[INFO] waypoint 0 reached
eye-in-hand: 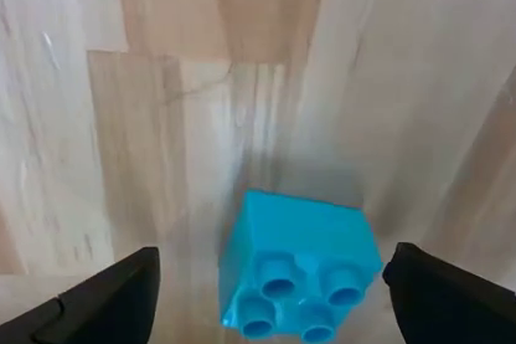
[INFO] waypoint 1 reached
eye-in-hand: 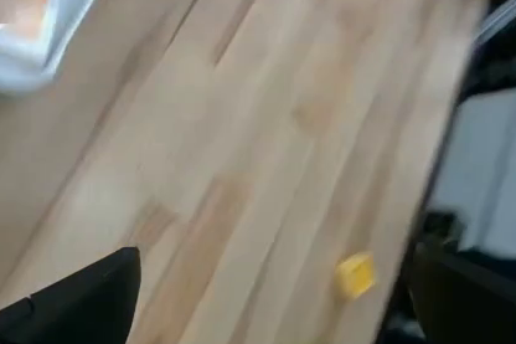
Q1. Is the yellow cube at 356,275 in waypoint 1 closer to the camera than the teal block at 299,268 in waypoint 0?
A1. No

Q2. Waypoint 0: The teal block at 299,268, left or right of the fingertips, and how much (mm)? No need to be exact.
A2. Right by 3 mm

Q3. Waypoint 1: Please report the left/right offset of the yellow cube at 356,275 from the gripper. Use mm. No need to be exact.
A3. Right by 111 mm

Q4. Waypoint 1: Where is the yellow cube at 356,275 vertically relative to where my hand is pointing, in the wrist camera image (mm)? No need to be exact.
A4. Down by 167 mm

